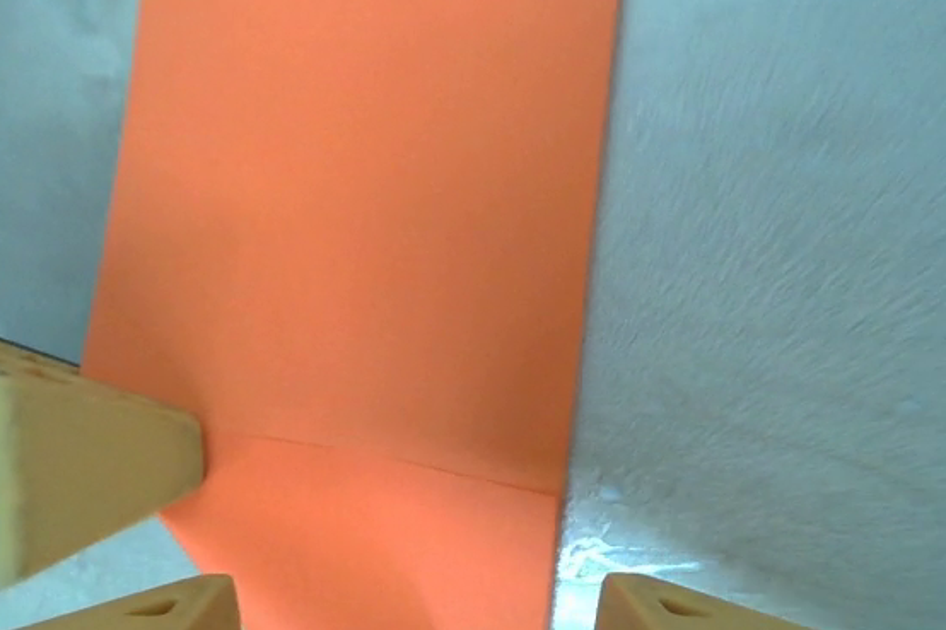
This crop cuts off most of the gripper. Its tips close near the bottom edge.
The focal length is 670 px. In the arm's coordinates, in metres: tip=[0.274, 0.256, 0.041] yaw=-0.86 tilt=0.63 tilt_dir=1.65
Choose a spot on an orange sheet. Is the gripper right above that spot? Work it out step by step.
Orange sheet: pixel (344, 272)
Going straight down, the gripper lands at: (510, 535)
Offset right in the image ~ -0.035 m
Offset up in the image ~ 0.047 m
Image right, in the arm's axes = (cos(yaw), sin(yaw)) = (cos(-0.86), sin(-0.86)) = (0.652, -0.758)
Image up, in the arm's axes = (-sin(yaw), cos(yaw)) = (0.758, 0.652)
Move = offset right * image right + offset up * image up = -0.035 * (0.652, -0.758) + 0.047 * (0.758, 0.652) = (0.013, 0.057) m
Target = tip + move = (0.274, 0.256) + (0.013, 0.057) = (0.287, 0.313) m
Length of the move = sqrt(0.013**2 + 0.057**2) = 0.058 m
Lined up (within 0.02 m)? 0.058 >= 0.02, so no
